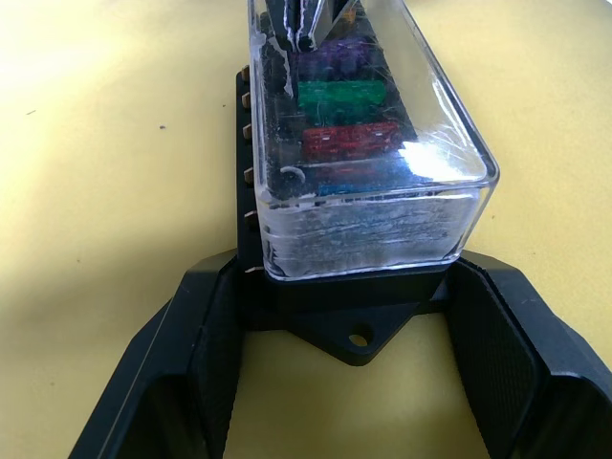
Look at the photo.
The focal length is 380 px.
What's the z-distance of pixel (582, 83) from the camera (meters)? No need to be exact. 0.14
What's the z-distance of pixel (231, 253) from the camera (meters)? No need to be exact. 0.09
What's the z-distance of pixel (256, 388) from the camera (meters)? No need to be exact. 0.09
